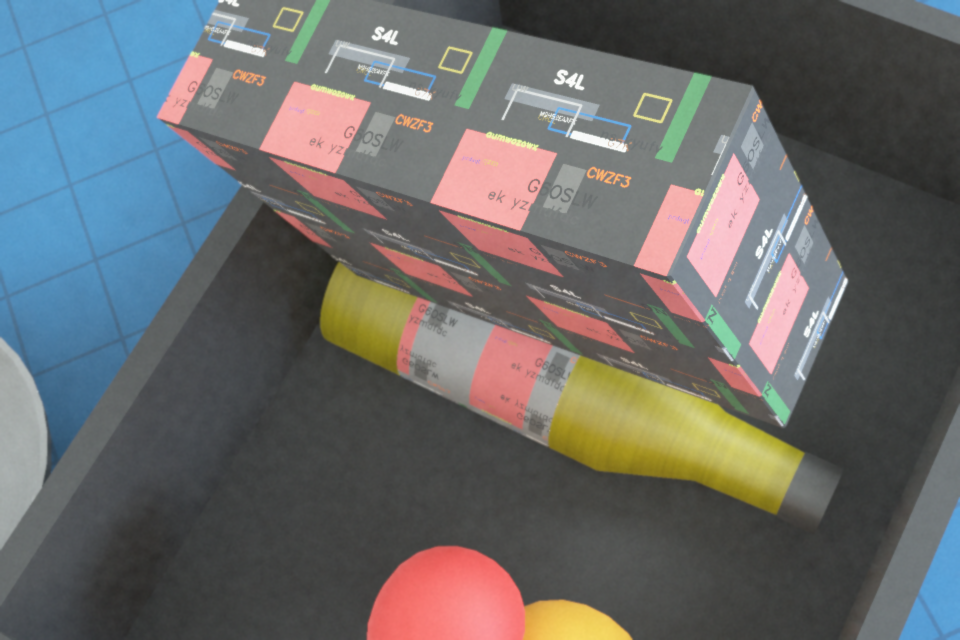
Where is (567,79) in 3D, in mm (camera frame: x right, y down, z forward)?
(26, -73, 421)

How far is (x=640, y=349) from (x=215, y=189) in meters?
0.299

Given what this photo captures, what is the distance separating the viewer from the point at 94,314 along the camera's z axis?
0.686 meters

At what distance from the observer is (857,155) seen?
2.184 ft

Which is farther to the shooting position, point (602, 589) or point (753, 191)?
point (602, 589)

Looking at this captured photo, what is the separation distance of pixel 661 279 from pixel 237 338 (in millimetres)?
257

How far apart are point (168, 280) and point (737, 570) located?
307 mm

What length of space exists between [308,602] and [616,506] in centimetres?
14.3

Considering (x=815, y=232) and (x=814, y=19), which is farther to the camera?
(x=814, y=19)

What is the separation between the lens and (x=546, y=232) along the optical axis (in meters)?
0.405

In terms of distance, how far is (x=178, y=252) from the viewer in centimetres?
69.5

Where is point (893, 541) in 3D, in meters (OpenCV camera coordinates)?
(0.153, 0.082, 0.516)

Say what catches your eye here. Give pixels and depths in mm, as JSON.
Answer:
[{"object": "bottle", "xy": [574, 401], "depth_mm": 581}]

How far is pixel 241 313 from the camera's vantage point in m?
0.588

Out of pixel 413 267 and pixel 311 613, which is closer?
pixel 413 267

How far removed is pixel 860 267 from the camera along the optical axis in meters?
0.652

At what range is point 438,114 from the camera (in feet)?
1.434

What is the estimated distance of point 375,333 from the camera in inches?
24.03
